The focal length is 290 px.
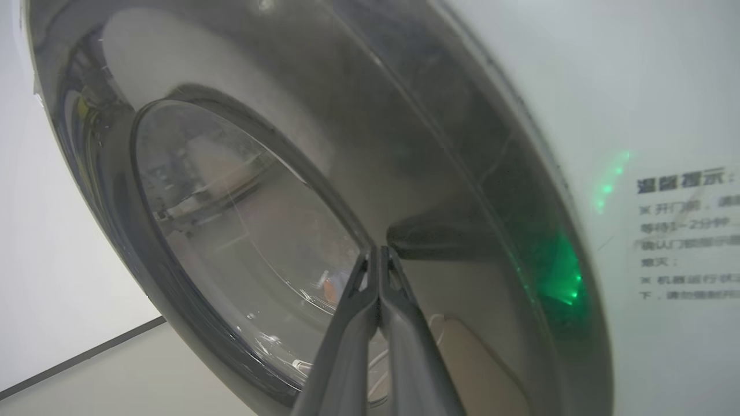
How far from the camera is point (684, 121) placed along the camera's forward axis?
54mm

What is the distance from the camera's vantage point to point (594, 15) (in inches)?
2.27
